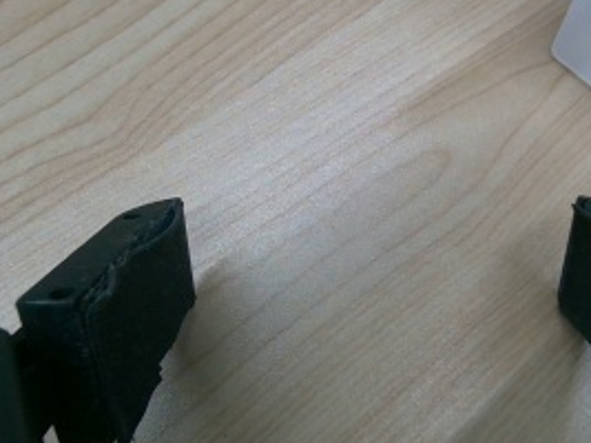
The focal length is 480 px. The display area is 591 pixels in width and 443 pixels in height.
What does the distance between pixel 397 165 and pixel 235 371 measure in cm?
6.0

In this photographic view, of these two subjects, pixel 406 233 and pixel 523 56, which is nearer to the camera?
pixel 406 233

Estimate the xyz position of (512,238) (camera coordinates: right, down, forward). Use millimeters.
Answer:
(49, 4, 104)

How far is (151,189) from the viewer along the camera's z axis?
4.61 inches

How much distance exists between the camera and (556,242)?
0.103 m

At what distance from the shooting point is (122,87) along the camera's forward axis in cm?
13.2

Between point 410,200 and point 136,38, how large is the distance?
0.089m

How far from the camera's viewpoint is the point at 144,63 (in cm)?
13.5

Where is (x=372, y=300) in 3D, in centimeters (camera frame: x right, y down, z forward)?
(1.7, 1.7, 10.1)

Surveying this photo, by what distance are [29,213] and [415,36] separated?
0.108m

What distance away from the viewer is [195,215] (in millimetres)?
113

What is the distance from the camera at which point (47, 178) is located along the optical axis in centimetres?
12.1

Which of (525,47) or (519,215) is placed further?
(525,47)

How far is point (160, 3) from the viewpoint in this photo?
0.476 feet

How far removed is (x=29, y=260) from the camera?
111 millimetres

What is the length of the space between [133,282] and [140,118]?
0.062 metres

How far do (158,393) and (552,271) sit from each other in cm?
8.7

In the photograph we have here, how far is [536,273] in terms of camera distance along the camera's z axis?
0.100 metres

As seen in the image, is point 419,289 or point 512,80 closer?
point 419,289

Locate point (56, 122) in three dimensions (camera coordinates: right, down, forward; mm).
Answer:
(-60, -25, 128)

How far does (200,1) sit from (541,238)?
0.115 m
